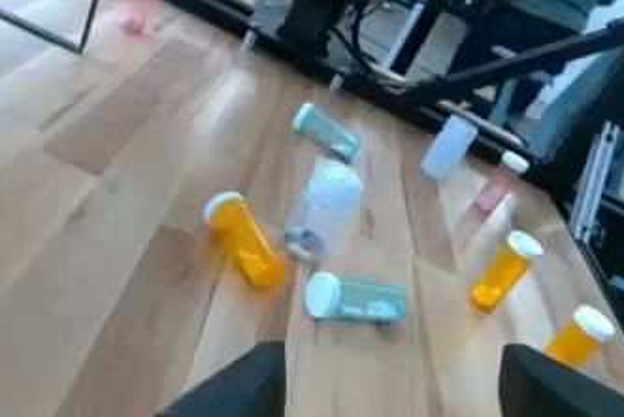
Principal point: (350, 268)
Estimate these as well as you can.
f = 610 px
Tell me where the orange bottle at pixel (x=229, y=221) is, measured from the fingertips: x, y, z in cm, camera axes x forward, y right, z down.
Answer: (26.0, -8.3, -4.7)
